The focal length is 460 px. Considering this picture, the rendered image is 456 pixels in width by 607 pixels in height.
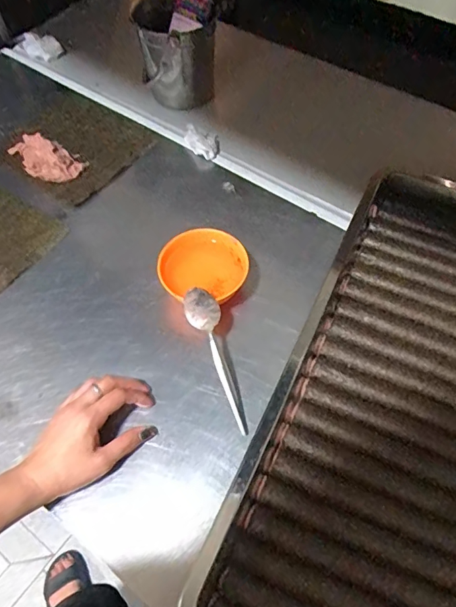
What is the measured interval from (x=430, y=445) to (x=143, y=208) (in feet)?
1.57

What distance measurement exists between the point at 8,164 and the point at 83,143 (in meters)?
0.12

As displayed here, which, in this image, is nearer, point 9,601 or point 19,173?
point 19,173

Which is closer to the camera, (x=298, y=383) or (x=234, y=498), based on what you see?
(x=234, y=498)

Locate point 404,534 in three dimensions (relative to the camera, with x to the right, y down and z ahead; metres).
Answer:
(0.158, 0.207, 0.413)

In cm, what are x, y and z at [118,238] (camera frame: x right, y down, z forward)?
(-15.5, -9.2, 65.4)

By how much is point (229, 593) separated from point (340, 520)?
116 millimetres

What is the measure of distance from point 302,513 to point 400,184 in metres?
0.43

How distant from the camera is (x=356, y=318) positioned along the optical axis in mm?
527

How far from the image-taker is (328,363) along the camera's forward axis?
1.642 feet

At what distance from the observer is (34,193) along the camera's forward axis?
2.190ft

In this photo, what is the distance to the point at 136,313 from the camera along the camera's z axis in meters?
0.58

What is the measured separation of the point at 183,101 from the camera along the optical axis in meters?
0.79

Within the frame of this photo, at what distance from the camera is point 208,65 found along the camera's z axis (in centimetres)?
76.4

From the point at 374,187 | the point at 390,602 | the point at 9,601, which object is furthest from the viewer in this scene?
the point at 9,601

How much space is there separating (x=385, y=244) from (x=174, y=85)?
0.44 meters

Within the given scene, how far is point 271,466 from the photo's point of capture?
0.45 m

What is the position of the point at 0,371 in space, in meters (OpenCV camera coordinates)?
(-0.260, 0.077, 0.530)

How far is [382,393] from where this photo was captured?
48.3cm

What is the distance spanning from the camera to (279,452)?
452 mm

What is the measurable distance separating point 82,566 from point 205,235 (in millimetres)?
959

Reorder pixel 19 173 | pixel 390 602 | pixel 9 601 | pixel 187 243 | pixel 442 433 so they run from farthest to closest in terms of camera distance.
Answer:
pixel 9 601, pixel 19 173, pixel 187 243, pixel 442 433, pixel 390 602

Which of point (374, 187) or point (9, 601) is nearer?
point (374, 187)
